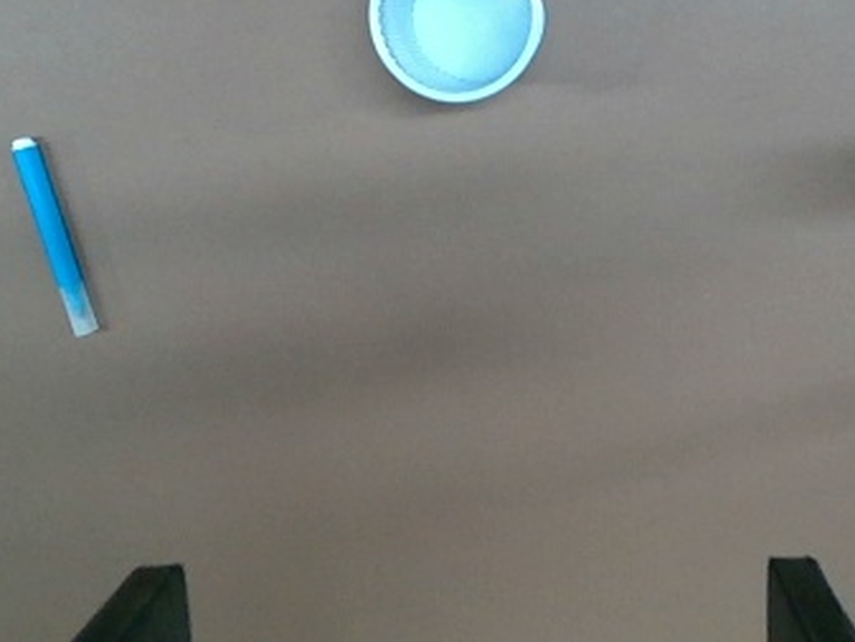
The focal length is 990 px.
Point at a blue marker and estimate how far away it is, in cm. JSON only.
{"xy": [52, 239], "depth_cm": 62.9}
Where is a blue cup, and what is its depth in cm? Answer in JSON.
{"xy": [457, 16], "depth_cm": 59.9}
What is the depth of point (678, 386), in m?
0.649
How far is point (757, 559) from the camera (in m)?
0.673
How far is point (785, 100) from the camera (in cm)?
60.9
